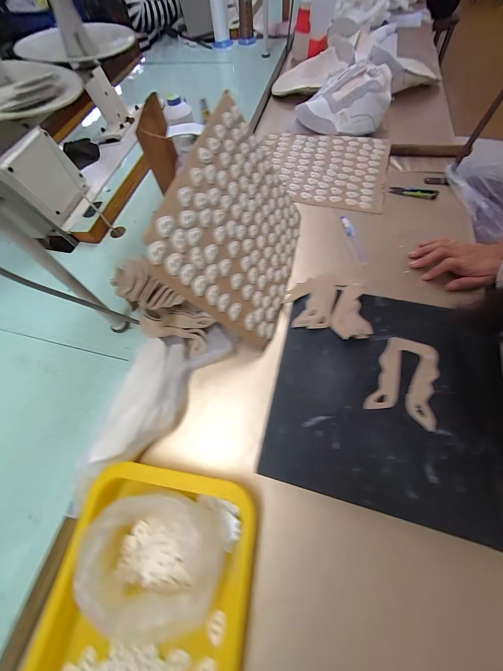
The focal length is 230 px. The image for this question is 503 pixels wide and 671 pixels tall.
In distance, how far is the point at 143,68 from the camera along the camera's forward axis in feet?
2.719

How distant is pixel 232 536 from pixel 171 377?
21.3cm

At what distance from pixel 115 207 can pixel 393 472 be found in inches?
26.60

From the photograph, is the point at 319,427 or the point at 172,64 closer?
the point at 319,427

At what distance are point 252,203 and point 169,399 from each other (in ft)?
1.066

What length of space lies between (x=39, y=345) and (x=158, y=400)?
0.240m

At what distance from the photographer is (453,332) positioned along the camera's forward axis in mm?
354

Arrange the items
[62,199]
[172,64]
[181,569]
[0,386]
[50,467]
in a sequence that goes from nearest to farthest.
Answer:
1. [181,569]
2. [50,467]
3. [0,386]
4. [62,199]
5. [172,64]

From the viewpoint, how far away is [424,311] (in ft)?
1.208

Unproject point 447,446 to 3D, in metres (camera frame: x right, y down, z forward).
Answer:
(0.247, 0.140, 0.288)

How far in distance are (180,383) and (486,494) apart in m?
0.405

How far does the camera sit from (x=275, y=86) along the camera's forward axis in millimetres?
694

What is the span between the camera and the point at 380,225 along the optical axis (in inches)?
19.52

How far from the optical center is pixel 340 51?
72.4 centimetres

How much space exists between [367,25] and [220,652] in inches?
66.59

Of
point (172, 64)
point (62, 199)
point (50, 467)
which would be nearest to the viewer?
point (50, 467)

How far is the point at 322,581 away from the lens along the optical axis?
1.334 feet

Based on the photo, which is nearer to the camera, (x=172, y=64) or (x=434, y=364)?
(x=434, y=364)

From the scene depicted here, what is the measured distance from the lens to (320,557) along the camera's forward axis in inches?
16.66

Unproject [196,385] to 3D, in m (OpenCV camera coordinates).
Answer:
(-0.087, 0.079, 0.363)

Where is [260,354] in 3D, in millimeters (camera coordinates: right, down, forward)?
(14, 31, 378)

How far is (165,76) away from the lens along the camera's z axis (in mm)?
880

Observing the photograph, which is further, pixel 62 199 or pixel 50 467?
pixel 62 199
